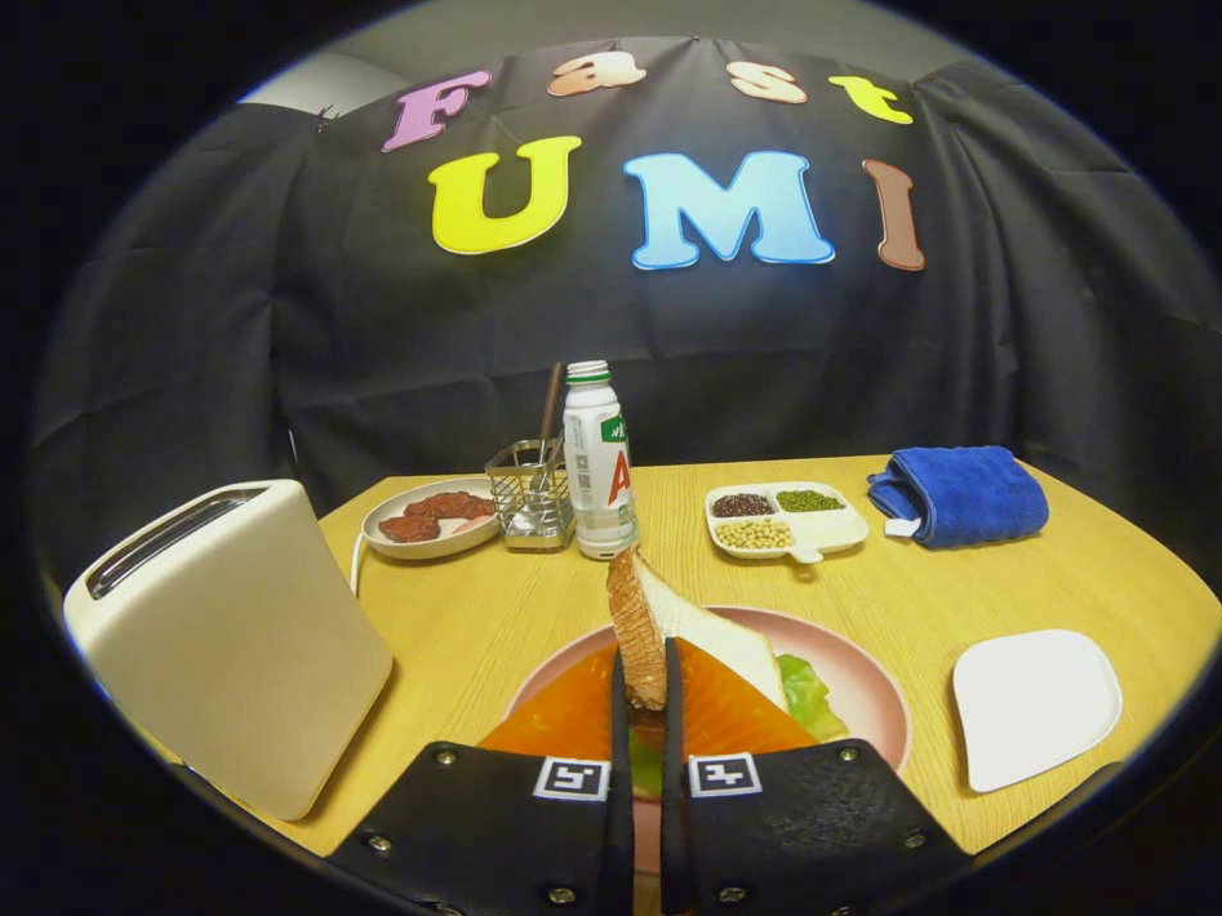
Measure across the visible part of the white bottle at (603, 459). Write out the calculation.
Physical span ~ 5.8 cm
Opposite edges: (565, 464), (628, 457)
Apparent span = sqrt((628 - 565)**2 + (464 - 457)**2) = 63 px
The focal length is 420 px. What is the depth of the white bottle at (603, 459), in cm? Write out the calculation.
Depth = focal length * physical span / apparent span = 420 * 5.8 / 63 = 38.7 cm
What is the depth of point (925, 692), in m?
0.20
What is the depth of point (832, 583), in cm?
34.3
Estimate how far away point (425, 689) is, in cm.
24.0
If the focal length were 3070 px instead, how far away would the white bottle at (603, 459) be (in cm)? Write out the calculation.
Depth = focal length * physical span / apparent span = 3070 * 5.8 / 63 = 282.6 cm
